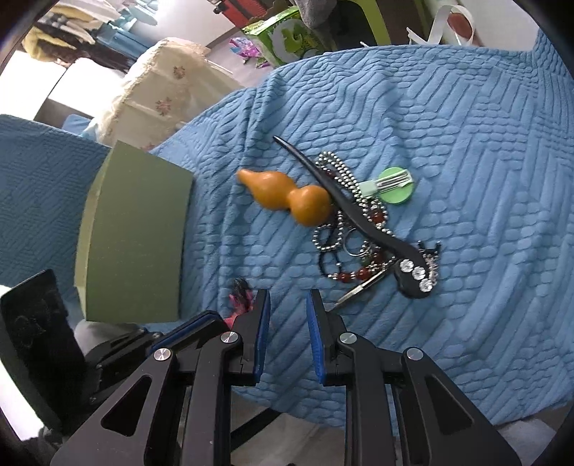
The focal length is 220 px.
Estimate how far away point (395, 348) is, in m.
0.115
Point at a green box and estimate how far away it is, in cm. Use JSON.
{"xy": [136, 233], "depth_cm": 18.1}
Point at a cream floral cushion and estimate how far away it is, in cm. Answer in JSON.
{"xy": [157, 89], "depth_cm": 45.4}
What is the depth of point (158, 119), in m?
0.473
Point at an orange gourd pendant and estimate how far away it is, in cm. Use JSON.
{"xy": [290, 197], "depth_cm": 14.5}
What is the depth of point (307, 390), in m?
0.135
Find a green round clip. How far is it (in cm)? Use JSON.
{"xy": [396, 186], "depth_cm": 12.4}
